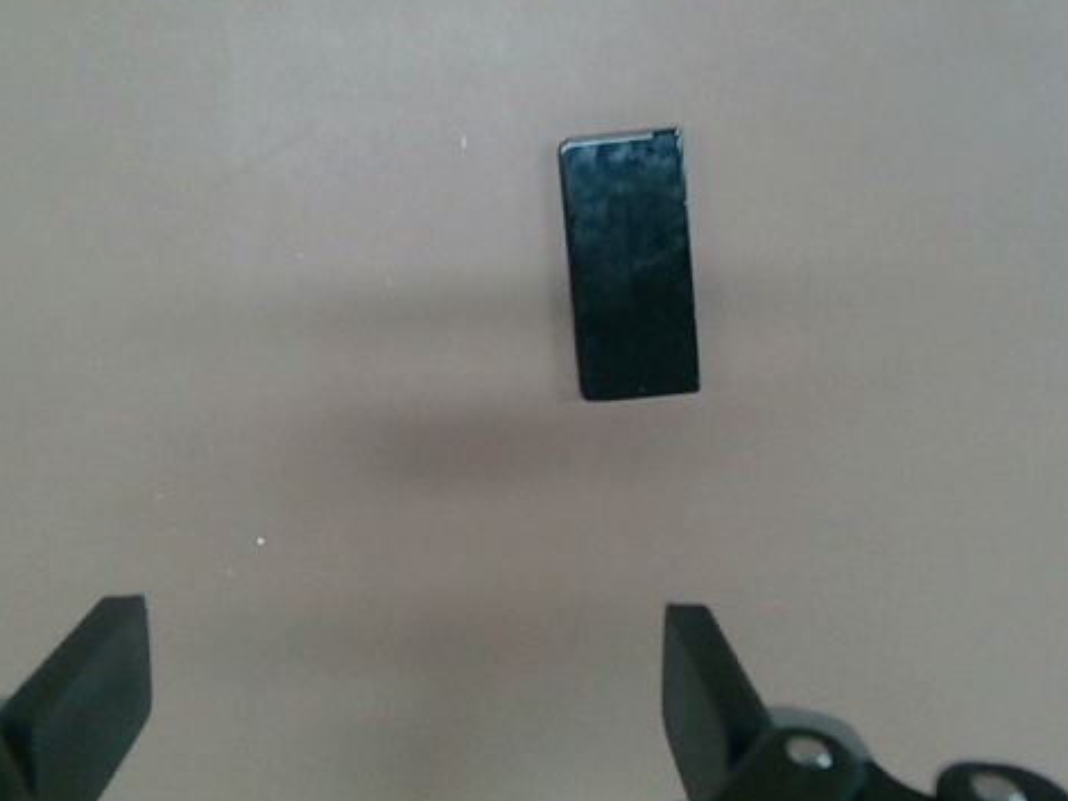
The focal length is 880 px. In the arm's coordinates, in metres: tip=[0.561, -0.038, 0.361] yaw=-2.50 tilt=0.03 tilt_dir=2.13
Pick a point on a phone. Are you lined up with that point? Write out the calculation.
Phone: at (632, 268)
Going straight down, the gripper lands at: (449, 313)
Error right in the picture: about 0.108 m
Error up in the picture: about 0.028 m
Picture right, in the arm's axes = (cos(yaw), sin(yaw)) = (cos(-2.50), sin(-2.50)) = (-0.801, -0.598)
Picture up, in the arm's axes = (-sin(yaw), cos(yaw)) = (0.598, -0.801)
Move = error right * picture right + error up * picture up = 0.108 * (-0.801, -0.598) + 0.028 * (0.598, -0.801) = (-0.070, -0.087) m
New position = tip + move = (0.561, -0.038) + (-0.070, -0.087) = (0.491, -0.125) m
Distance to move = sqrt((-0.070)^2 + (-0.087)^2) = 0.112 m
Lined up (within 0.02 m)? 0.112 >= 0.02, so no
